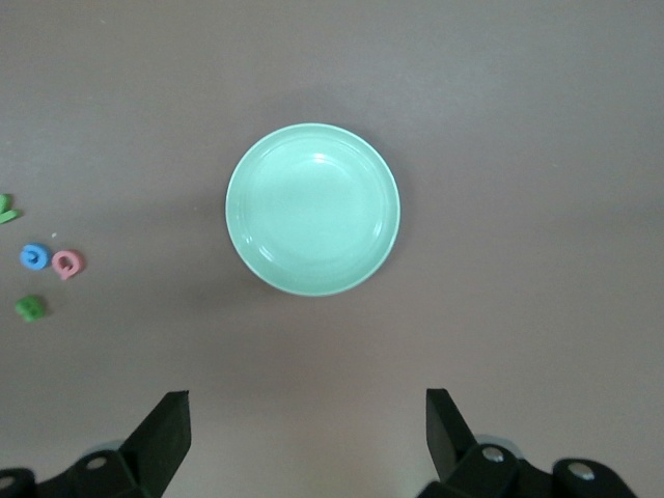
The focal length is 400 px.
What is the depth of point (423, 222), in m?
0.48
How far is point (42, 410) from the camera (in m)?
0.56
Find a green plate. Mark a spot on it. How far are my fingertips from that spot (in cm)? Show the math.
Where the fingertips would meet: at (308, 396), depth ~ 16.4 cm
Green plate: at (312, 209), depth ~ 47.7 cm
Ahead = object depth - fingertip depth = 47.7 - 16.4 = 31.3 cm
Right of the fingertips ~ -1.5 cm
Down from the fingertips ~ -10.9 cm
Straight-line distance = sqrt(ahead**2 + right**2 + down**2) = sqrt(31.3**2 + (-1.5)**2 + (-10.9)**2) = 33.2 cm
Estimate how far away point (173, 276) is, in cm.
50.7
